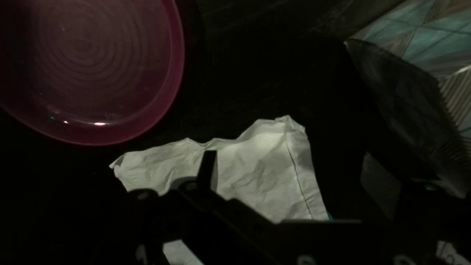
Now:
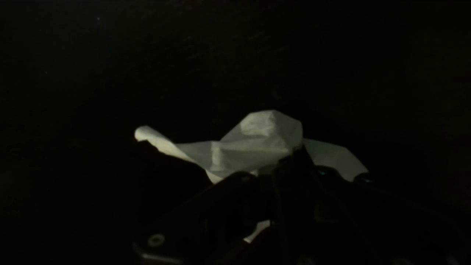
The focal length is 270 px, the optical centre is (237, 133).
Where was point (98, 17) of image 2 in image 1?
[94, 172]
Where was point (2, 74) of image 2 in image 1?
[5, 200]
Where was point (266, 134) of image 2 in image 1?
moved
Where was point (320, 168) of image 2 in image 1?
on the gripper
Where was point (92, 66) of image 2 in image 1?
[82, 197]
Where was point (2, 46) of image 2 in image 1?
[14, 183]
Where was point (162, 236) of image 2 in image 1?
on the gripper
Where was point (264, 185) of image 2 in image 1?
on the gripper
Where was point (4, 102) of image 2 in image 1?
out of view
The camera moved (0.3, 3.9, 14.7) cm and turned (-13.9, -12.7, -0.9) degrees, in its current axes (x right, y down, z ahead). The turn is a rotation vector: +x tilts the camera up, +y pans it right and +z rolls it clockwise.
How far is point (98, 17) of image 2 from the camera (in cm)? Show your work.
In image 1: (94, 172)
Lens distortion: small
With the camera's turn undone = (94, 172) rotated by (13.9, 12.7, 0.9) degrees = (164, 104)
Disparity in y = 104 - 17 = 87 px
Pixels from centre = 104 - 133 = -29 px
Depth = (focal length * move down - pixels from centre * move ahead) / disparity = (270 * 3.9 - (-29) * 14.7) / 87 = (1053 - (-426.3)) / 87 = 1479.3 / 87 = 17.0 cm
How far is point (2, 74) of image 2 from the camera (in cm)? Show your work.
In image 1: (5, 200)
Lens distortion: small
With the camera's turn undone = (5, 200) rotated by (13.9, 12.7, 0.9) degrees = (97, 126)
Disparity in x = 97 - 2 = 95 px
Pixels from centre = 97 - 237 = -140 px
Depth = (focal length * move right - pixels from centre * move ahead) / disparity = (270 * 0.3 - (-140) * 14.7) / 95 = (81 - (-2058)) / 95 = 2139 / 95 = 22.5 cm
